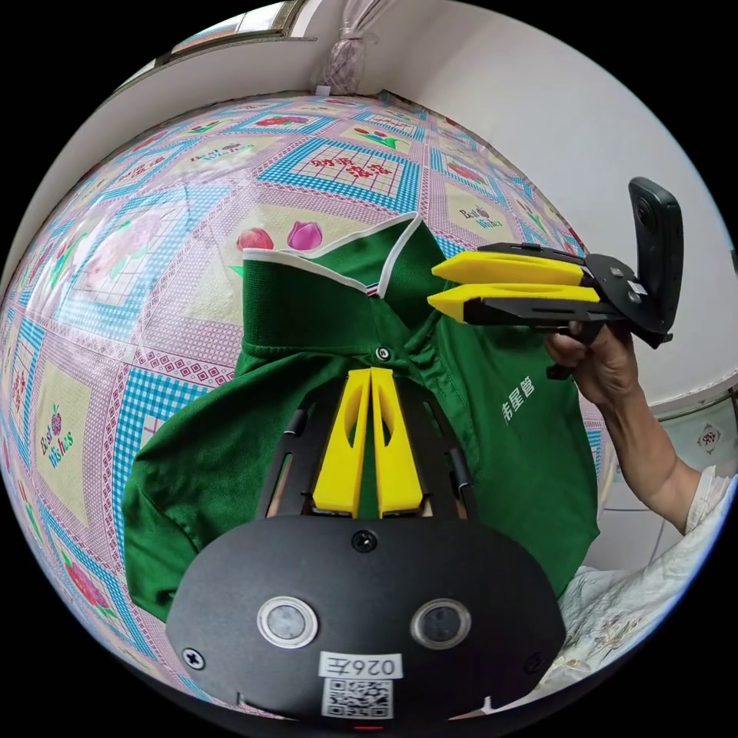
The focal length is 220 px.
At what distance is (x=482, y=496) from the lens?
169mm

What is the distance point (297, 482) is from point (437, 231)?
1.056 ft

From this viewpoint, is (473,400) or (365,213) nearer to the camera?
(473,400)

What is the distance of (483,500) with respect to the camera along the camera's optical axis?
0.551ft

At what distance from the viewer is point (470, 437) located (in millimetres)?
169

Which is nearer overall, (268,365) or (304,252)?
(268,365)

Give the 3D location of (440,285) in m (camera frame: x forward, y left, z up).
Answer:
(0.179, -0.061, 0.080)

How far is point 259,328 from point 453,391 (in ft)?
0.52

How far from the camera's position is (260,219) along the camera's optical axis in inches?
7.00

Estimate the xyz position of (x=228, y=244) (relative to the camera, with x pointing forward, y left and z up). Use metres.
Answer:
(0.162, 0.142, 0.129)

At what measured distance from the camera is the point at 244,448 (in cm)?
12.5

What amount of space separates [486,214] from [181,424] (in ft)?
1.77

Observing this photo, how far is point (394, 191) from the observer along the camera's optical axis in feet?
0.83

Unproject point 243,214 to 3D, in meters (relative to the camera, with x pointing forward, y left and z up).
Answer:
(0.173, 0.143, 0.178)

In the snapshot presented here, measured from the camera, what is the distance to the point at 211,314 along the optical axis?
145mm

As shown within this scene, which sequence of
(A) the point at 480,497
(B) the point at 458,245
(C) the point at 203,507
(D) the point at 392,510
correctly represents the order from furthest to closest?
1. (B) the point at 458,245
2. (A) the point at 480,497
3. (C) the point at 203,507
4. (D) the point at 392,510

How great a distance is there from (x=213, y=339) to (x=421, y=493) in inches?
6.92

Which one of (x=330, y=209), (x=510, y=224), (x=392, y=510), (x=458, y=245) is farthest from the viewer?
(x=510, y=224)

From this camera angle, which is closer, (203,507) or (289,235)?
(203,507)

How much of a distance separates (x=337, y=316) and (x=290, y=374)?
0.05 meters

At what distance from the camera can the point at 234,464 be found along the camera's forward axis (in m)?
0.12

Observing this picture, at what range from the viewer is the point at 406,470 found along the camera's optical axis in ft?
0.23

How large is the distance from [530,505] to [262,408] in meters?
0.30
